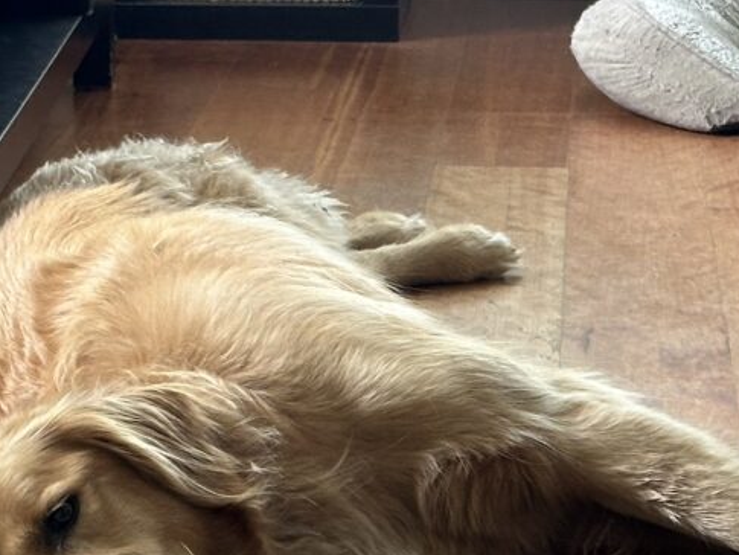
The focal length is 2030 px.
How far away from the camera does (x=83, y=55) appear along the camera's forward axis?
11.0 feet

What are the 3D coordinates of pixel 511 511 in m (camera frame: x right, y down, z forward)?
(0.13, 0.21, 1.81)

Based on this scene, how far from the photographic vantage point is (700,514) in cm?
175

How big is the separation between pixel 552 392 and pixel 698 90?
1540mm

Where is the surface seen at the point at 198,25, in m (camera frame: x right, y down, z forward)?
(-0.34, -0.50, 4.08)

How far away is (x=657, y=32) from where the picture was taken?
130 inches

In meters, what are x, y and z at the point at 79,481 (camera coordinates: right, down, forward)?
(-0.23, 0.16, 1.59)

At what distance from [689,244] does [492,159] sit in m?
0.54

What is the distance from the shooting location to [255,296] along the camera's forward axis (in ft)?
6.02

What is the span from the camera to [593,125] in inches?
135

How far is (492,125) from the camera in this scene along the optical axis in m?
3.45

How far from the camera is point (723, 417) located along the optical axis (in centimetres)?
216

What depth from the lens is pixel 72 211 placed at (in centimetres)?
221

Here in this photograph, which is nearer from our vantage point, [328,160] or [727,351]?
[727,351]

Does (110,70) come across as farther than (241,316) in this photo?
Yes

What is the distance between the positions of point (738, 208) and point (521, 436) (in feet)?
4.08

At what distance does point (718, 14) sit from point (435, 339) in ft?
5.87

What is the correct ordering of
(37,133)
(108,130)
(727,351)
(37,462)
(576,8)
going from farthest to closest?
(576,8) > (108,130) > (37,133) > (727,351) > (37,462)

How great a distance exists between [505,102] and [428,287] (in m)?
1.04

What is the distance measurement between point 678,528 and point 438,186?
1.36 meters

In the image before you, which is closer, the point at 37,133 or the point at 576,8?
the point at 37,133

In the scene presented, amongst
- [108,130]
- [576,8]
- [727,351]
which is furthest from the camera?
[576,8]

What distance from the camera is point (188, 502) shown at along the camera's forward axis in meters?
1.64
